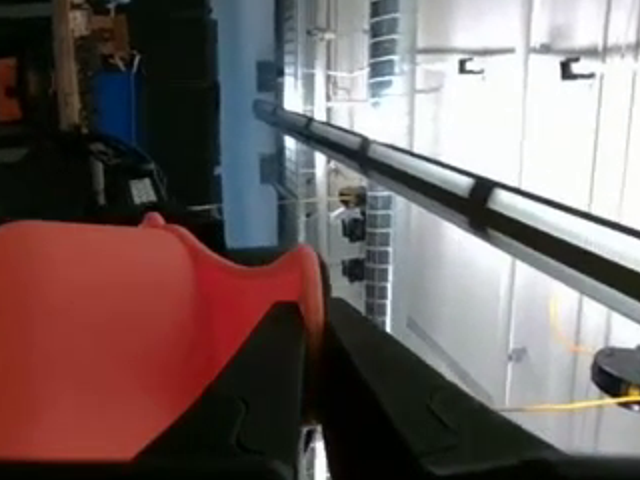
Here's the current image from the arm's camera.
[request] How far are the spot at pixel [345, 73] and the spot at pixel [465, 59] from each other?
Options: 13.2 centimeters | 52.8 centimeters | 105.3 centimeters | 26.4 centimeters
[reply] 105.3 centimeters
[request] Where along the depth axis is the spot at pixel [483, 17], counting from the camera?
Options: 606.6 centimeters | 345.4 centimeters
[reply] 345.4 centimeters
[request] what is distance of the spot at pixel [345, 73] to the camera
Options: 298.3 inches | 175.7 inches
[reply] 175.7 inches
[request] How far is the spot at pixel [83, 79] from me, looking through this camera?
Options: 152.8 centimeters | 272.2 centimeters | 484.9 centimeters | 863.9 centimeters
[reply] 272.2 centimeters
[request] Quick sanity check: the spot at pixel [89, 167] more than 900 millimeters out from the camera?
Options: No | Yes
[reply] No
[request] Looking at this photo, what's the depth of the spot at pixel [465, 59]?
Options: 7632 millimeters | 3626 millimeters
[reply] 3626 millimeters
